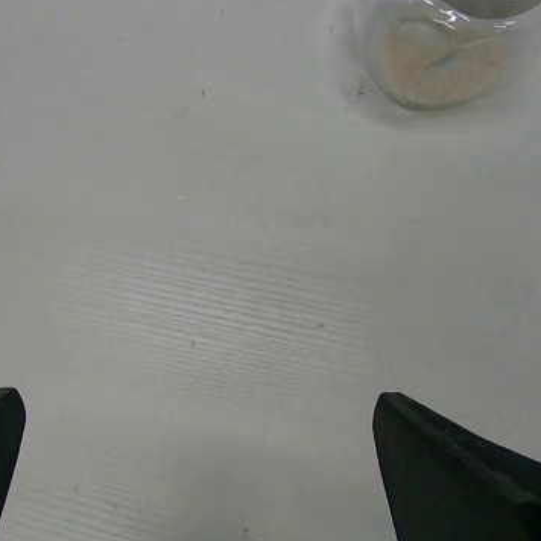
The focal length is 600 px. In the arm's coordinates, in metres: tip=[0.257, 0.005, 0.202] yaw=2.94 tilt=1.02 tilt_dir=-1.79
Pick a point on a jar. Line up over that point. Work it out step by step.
Jar: at (447, 29)
Spot straight below the gripper: (203, 412)
Gap right in the image ≈ 0.116 m
Gap up in the image ≈ 0.181 m
Image right, in the arm's axes = (cos(yaw), sin(yaw)) = (cos(2.94), sin(2.94)) = (-0.980, 0.200)
Image up, in the arm's axes = (-sin(yaw), cos(yaw)) = (-0.200, -0.980)
Move = gap right × image right + gap up × image up = 0.116 × (-0.980, 0.200) + 0.181 × (-0.200, -0.980) = (-0.150, -0.154) m
Target = tip + move = (0.257, 0.005) + (-0.150, -0.154) = (0.107, -0.149) m
Length of the move = √((-0.150)² + (-0.154)²) = 0.215 m
Lined up to begin with (within 0.02 m)? 0.215 ≥ 0.02, so no
